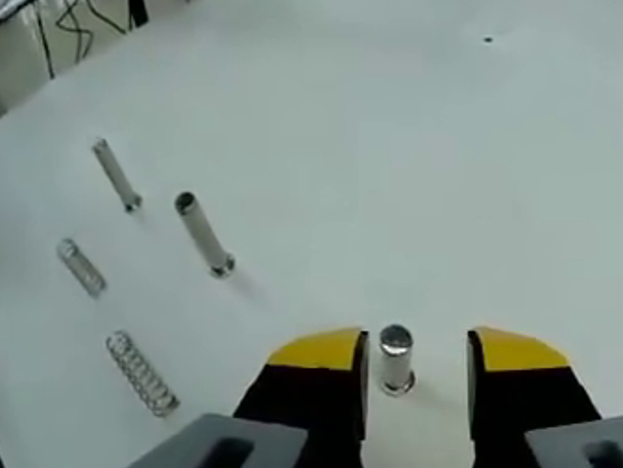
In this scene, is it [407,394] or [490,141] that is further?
[490,141]

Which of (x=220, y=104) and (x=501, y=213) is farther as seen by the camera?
(x=220, y=104)

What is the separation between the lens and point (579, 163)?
23.4 cm

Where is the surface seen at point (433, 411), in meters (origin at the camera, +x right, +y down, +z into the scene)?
(0.050, 0.084, 0.161)

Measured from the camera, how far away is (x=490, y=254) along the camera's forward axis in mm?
206

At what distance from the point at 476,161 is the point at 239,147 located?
0.589ft

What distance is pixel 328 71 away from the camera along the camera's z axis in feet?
1.167

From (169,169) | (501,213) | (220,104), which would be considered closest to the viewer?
(501,213)

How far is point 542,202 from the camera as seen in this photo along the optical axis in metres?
0.220

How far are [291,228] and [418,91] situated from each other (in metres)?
0.175

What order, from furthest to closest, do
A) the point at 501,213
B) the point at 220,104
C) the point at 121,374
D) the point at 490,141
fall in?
1. the point at 220,104
2. the point at 490,141
3. the point at 501,213
4. the point at 121,374

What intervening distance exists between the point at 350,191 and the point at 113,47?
19.37 inches

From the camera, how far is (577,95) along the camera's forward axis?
11.23 inches

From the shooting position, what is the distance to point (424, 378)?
0.172 meters

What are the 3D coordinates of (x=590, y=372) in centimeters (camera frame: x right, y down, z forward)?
(13.1, 7.7, 15.0)

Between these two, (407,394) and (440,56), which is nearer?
(407,394)

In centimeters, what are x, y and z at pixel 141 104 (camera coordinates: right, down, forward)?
(-18.6, -12.5, 37.2)

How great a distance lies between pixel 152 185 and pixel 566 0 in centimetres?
63.6

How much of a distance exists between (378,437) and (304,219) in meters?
0.137

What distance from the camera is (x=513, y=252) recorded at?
20.3 centimetres

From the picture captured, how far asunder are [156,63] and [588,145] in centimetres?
47.9

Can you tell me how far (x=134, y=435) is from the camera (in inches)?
6.81

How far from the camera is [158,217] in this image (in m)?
0.265
